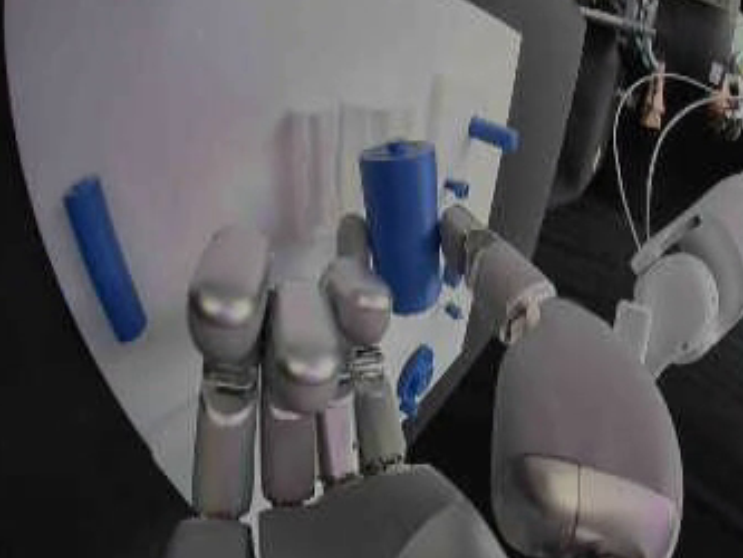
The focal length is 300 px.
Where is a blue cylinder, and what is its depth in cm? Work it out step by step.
Location: (400, 190)
Opposite edges: (368, 231), (435, 224)
Size in the image = sqrt((435 - 368)^2 + (231 - 224)^2) = 67 px
Physical size: about 3.0 cm
Distance = focal length * physical size / size in the image = 300 * 3.0 / 67 = 13.4 cm
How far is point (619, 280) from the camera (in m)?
1.71
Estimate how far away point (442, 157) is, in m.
0.23
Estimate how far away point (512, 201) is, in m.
0.45
